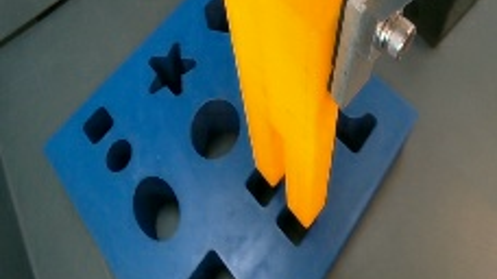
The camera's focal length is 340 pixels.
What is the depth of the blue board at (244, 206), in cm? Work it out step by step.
Physical size ≈ 23.6 cm
Opposite edges: (85, 102), (331, 263)
Apparent size = sqrt((331 - 85)^2 + (263 - 102)^2) = 294 px
Distance = focal length * physical size / apparent size = 340 * 23.6 / 294 = 27.3 cm
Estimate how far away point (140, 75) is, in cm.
31.4
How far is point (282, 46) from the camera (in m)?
0.132
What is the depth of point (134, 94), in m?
0.307
